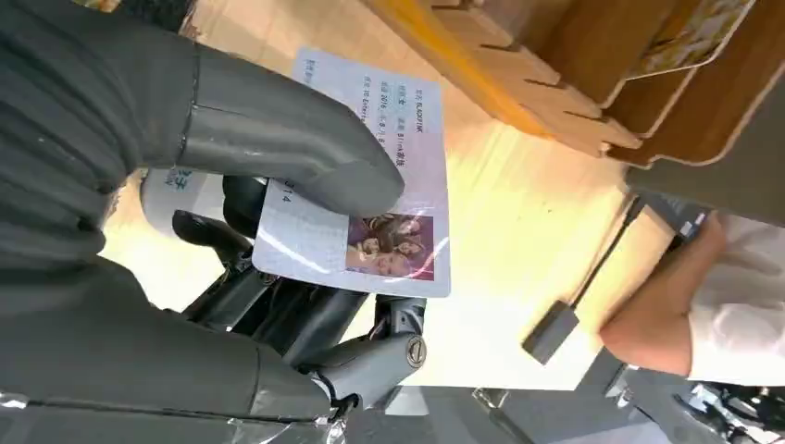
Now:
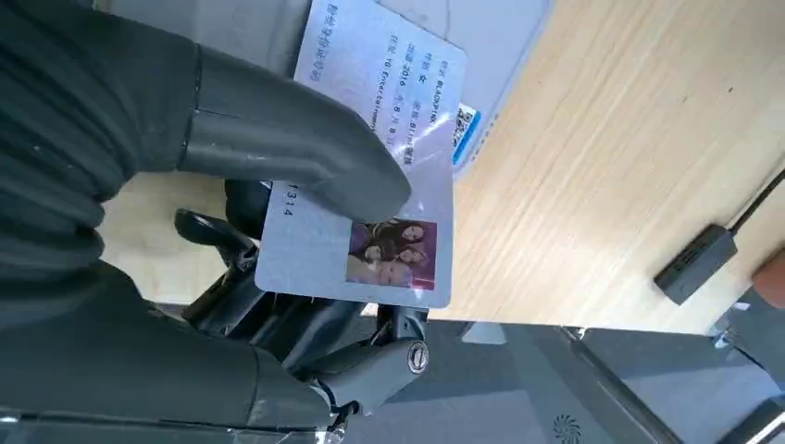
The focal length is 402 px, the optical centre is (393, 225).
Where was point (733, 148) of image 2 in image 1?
[562, 247]
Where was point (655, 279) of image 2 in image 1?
[523, 346]
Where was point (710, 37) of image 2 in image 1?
[528, 180]
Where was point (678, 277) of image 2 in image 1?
[538, 342]
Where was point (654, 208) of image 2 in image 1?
[512, 291]
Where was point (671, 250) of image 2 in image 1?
[531, 321]
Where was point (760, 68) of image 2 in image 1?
[566, 197]
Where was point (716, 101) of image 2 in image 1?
[542, 217]
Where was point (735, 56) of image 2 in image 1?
[547, 190]
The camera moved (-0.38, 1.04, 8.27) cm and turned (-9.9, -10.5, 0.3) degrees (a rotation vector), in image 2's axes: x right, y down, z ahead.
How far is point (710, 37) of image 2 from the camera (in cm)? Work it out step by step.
Match in image 1: (528, 180)
Lens distortion: small
With the camera's turn undone = (528, 180) rotated by (9.9, 10.5, -0.3) degrees = (623, 99)
Parallax in x = 623 - 710 = -87 px
Pixels from centre = 623 - 393 = 230 px
Depth = (focal length * move right - pixels from centre * move ahead) / parallax = (402 * (-0.38) - 230 * 8.27) / (-87) = (-152.76 - 1902.1) / (-87) = -2054.86 / (-87) = 23.6 cm
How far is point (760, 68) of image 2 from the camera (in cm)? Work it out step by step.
Match in image 1: (566, 197)
Lens distortion: small
With the camera's turn undone = (566, 197) rotated by (9.9, 10.5, -0.3) degrees = (669, 117)
Parallax in x = 669 - 760 = -91 px
Pixels from centre = 669 - 393 = 276 px
Depth = (focal length * move right - pixels from centre * move ahead) / parallax = (402 * (-0.38) - 276 * 8.27) / (-91) = (-152.76 - 2282.52) / (-91) = -2435.28 / (-91) = 26.8 cm
